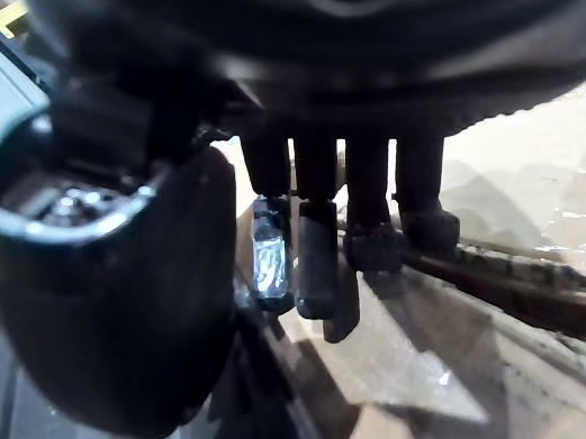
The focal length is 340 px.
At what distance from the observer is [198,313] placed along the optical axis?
2.69 inches

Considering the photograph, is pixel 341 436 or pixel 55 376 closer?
pixel 55 376

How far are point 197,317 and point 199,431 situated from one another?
7.2cm

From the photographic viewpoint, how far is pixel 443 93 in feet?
0.183

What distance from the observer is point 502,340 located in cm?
9.0

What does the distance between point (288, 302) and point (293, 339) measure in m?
0.028

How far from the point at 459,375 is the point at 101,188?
9.6 centimetres

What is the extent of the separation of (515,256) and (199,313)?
0.322ft

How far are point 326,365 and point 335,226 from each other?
4.6 cm

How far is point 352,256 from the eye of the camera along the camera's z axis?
9.8cm

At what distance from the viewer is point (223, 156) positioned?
2.75 inches

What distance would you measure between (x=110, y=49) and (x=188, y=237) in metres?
0.031

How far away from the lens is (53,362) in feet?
0.173

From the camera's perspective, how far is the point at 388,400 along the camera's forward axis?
3.74 inches

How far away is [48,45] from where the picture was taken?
0.179ft

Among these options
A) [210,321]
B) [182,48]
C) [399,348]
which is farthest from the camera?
[399,348]

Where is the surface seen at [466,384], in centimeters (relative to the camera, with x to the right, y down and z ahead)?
(4.7, 4.5, 8.8)

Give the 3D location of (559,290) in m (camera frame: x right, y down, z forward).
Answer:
(0.078, 0.021, 0.093)

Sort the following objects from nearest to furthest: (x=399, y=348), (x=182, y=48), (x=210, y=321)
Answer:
(x=182, y=48) → (x=210, y=321) → (x=399, y=348)

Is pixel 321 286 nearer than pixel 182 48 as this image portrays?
No

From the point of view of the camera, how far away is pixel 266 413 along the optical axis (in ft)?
0.327

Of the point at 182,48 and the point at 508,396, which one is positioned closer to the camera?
the point at 182,48

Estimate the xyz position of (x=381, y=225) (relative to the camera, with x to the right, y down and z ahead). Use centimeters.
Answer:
(2.6, 0.2, 9.8)
